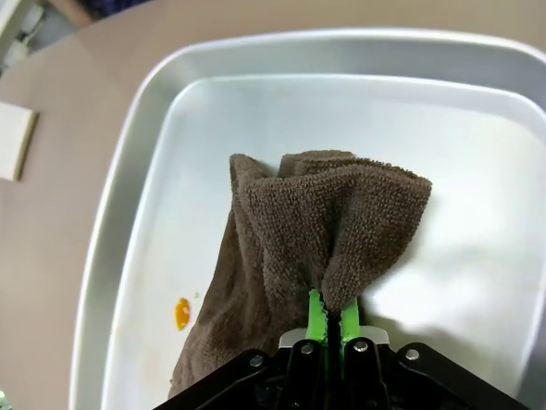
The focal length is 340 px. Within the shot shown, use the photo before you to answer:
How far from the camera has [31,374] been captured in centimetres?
29.2

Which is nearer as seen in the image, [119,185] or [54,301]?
[119,185]

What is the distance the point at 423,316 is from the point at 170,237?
0.164 metres

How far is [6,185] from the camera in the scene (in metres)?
0.408

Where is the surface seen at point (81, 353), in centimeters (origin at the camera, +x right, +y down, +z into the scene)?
(-14.7, 11.4, 21.5)

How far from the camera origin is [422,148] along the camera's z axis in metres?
0.160

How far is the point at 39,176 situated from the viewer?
1.136 ft

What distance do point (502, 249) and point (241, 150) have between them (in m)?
0.159

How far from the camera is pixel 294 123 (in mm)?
196

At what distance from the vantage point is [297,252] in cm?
13.4

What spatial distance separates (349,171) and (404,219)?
1.08 inches

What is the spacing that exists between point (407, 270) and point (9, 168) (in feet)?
1.615

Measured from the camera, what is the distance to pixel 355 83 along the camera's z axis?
18.4 cm

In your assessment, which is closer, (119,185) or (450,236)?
(450,236)

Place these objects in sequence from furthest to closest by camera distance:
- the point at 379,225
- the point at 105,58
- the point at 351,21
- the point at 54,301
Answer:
the point at 105,58
the point at 54,301
the point at 351,21
the point at 379,225

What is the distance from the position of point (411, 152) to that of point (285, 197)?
0.078m

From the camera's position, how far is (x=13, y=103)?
48.2 centimetres

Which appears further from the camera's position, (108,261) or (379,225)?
(108,261)

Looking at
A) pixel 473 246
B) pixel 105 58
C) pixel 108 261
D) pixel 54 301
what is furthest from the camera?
pixel 105 58

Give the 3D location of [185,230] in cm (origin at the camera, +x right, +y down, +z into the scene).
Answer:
(-5.8, 1.7, 21.7)

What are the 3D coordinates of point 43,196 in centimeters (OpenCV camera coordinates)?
(-26.7, -1.1, 33.0)

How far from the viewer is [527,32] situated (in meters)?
0.140

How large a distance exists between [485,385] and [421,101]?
0.471 ft
